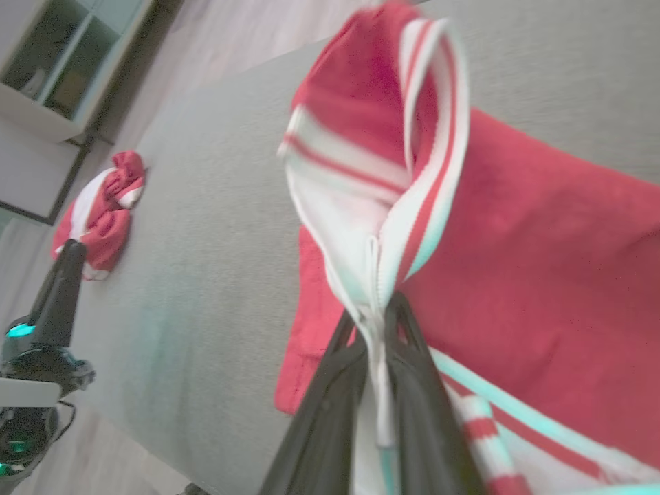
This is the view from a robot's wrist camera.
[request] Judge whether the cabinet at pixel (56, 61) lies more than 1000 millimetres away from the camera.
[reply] Yes
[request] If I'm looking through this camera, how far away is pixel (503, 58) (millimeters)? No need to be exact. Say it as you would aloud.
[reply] Two hundred thirty-eight millimetres
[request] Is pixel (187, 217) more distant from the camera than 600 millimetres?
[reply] No
